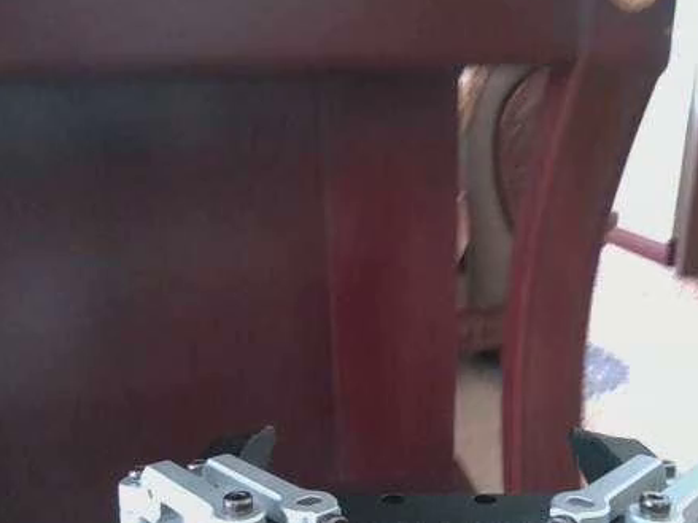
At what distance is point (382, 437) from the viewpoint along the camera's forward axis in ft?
3.09

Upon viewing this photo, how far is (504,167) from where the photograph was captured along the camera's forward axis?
48.56 inches

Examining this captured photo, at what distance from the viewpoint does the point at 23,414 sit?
2.728ft

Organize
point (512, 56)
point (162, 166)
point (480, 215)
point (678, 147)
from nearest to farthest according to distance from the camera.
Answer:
point (512, 56)
point (162, 166)
point (480, 215)
point (678, 147)

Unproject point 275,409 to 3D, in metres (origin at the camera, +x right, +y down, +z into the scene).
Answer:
(-0.105, 0.216, 0.903)

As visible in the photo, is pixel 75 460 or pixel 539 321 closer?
pixel 539 321

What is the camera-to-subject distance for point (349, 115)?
2.636 ft

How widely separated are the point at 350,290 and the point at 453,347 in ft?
0.60

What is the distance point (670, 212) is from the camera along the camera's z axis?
199.2 centimetres

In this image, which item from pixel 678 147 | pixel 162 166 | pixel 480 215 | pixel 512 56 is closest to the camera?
pixel 512 56

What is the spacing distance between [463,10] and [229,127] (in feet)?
1.49

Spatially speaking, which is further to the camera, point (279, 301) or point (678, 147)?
point (678, 147)

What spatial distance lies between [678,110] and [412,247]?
1.49 meters

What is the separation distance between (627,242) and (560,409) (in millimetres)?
1871

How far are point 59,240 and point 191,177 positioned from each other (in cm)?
17.8

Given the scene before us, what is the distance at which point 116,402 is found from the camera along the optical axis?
0.86m

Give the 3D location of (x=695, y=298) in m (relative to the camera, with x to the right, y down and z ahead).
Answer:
(1.034, 0.108, 1.773)

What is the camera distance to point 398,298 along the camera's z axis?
88.7 cm

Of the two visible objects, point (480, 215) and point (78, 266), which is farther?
point (480, 215)

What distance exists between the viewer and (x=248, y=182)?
2.651 feet

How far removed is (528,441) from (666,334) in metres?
1.19

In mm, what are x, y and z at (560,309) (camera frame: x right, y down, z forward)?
(184, 41, 527)

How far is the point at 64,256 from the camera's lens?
2.600 feet
